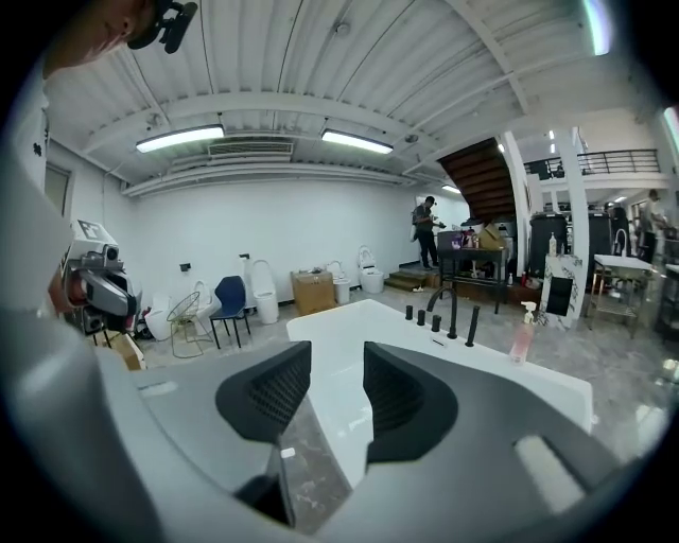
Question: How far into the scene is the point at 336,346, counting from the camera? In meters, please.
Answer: Approx. 1.162 m.

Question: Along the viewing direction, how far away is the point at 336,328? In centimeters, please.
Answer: Approx. 119.9 cm.

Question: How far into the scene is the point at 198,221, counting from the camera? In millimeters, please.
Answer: Approx. 2310 mm.

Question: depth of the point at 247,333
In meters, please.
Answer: Approx. 2.034 m.

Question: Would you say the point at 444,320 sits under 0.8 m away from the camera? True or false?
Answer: False.

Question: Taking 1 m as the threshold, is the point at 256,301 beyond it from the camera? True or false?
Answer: True.

